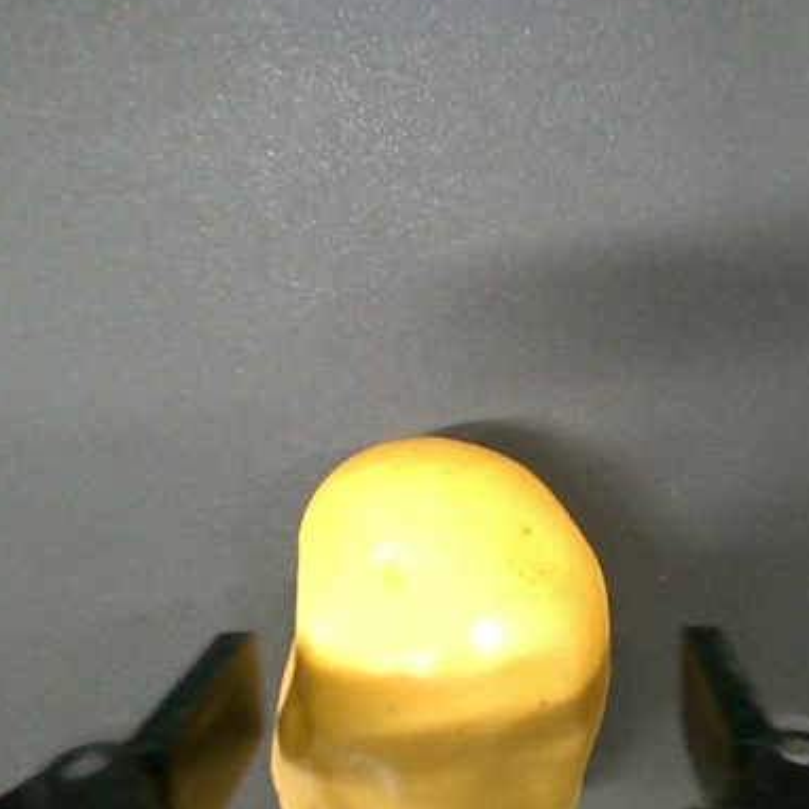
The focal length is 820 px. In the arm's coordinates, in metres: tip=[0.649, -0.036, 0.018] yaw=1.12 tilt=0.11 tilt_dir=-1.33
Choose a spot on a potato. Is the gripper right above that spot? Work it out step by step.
Potato: at (445, 659)
Where the gripper would land: (473, 692)
Gap right in the image ≈ 0.002 m
Gap up in the image ≈ 0.025 m
Image right, in the arm's axes = (cos(yaw), sin(yaw)) = (cos(1.12), sin(1.12)) = (0.436, 0.900)
Image up, in the arm's axes = (-sin(yaw), cos(yaw)) = (-0.900, 0.436)
Move = gap right × image right + gap up × image up = 0.002 × (0.436, 0.900) + 0.025 × (-0.900, 0.436) = (-0.022, 0.013) m
Target = tip + move = (0.649, -0.036) + (-0.022, 0.013) = (0.627, -0.023) m
Distance to move = √((-0.022)² + 0.013²) = 0.026 m
Lined up (within 0.02 m)? 0.026 ≥ 0.02, so no
